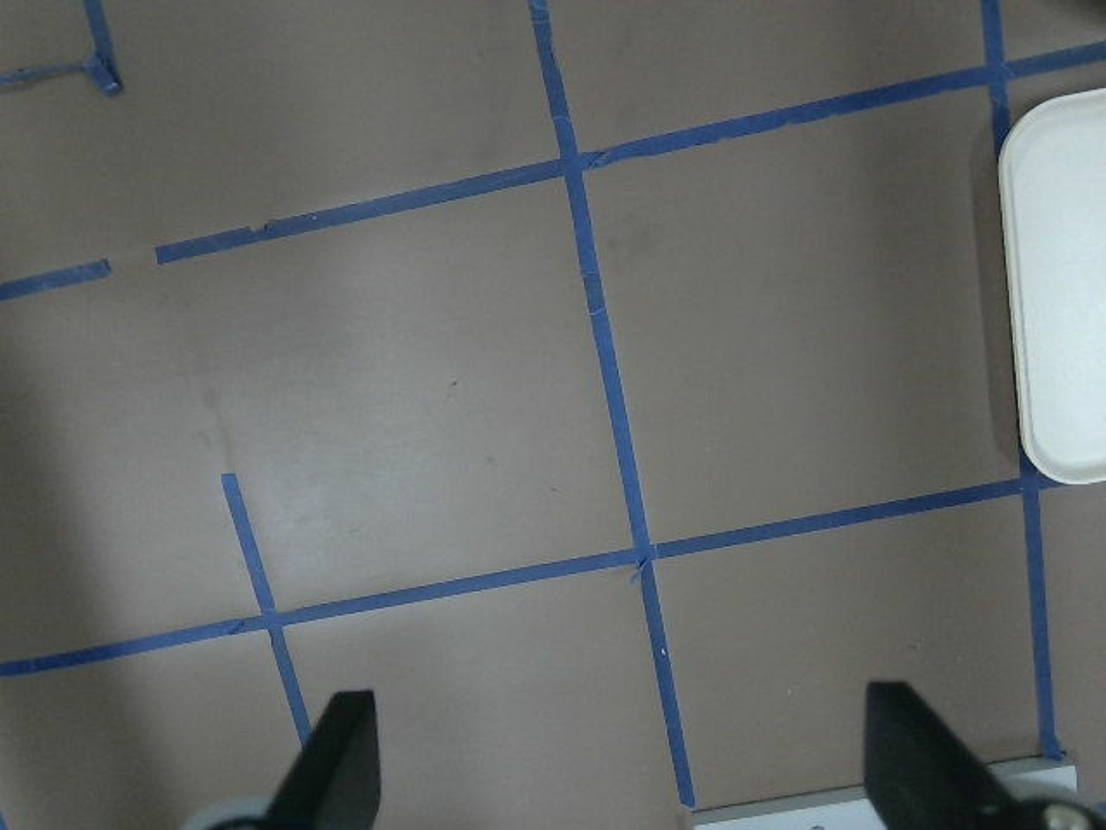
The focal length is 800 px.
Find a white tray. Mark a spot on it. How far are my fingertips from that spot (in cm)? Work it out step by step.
Where the fingertips would meet: at (617, 710), depth ≈ 16.0 cm
White tray: at (1055, 154), depth ≈ 44.5 cm
Ahead = object depth − fingertip depth = 44.5 − 16.0 = 28.5 cm
Right of the fingertips ≈ 26.4 cm
Down from the fingertips ≈ -20.3 cm
Straight-line distance = √(ahead² + right² + down²) = √(28.5² + 26.4² + (-20.3)²) = 43.8 cm
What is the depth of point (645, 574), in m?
0.508
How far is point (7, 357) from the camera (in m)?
0.488
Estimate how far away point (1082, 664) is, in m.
0.514
